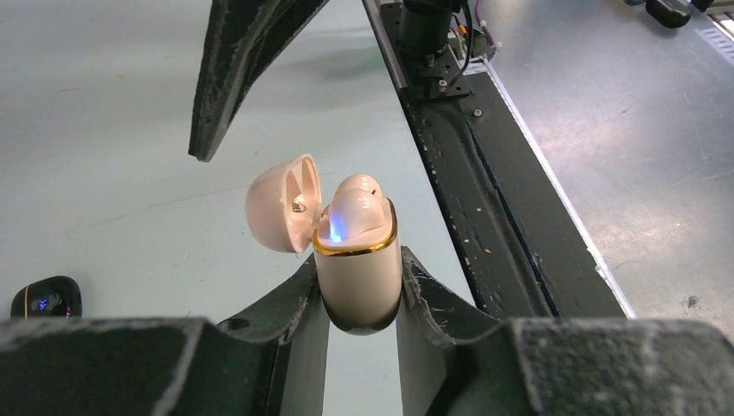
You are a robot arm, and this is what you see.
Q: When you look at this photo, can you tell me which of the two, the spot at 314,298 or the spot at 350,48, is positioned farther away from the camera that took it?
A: The spot at 350,48
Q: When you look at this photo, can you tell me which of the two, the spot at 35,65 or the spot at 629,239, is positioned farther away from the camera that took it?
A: The spot at 35,65
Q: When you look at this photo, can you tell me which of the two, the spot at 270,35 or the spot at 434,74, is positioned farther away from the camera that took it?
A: The spot at 434,74
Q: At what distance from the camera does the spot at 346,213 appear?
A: 9.5 cm
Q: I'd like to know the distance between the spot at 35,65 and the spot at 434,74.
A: 49.4 cm
